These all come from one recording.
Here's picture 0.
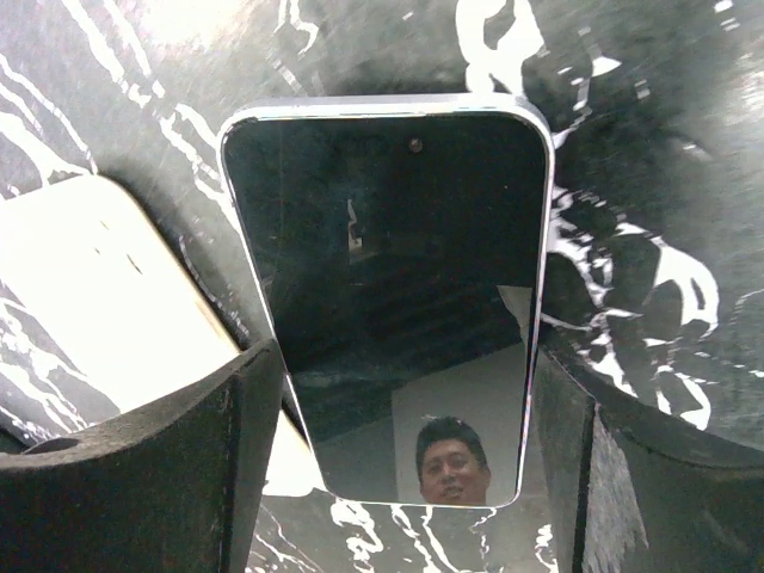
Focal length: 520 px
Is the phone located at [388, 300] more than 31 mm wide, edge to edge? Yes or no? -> yes
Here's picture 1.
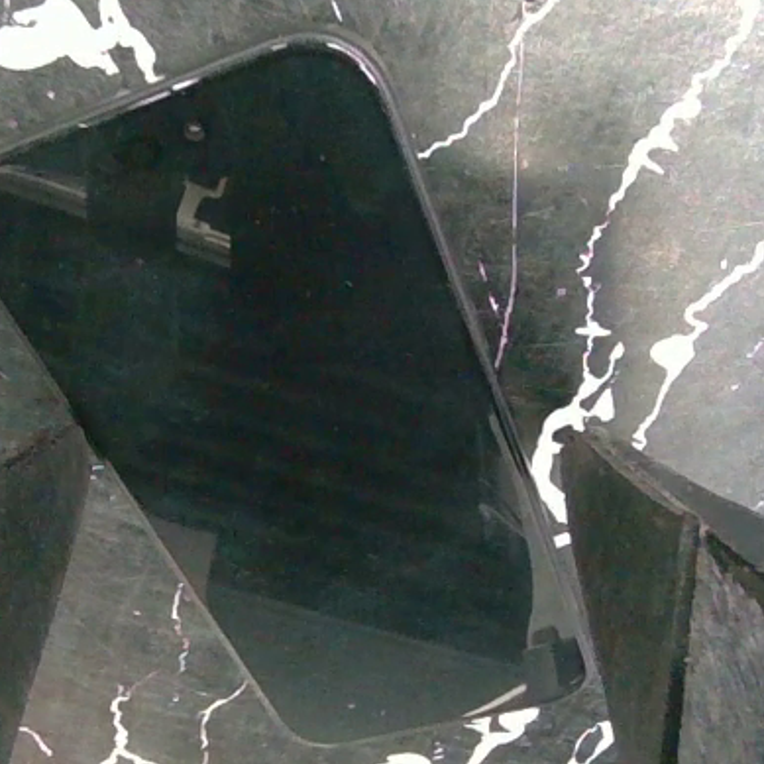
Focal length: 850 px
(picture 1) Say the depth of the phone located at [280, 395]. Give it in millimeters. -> approx. 151 mm
